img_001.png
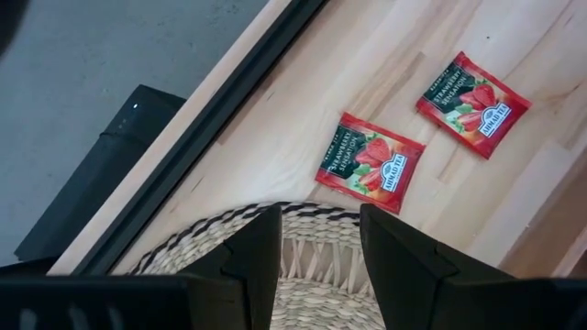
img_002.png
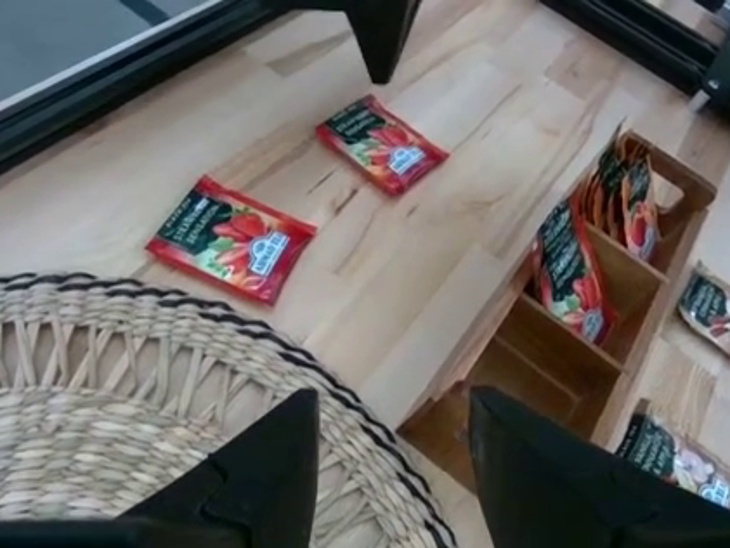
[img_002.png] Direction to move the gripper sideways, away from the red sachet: right.
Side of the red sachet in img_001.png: right.
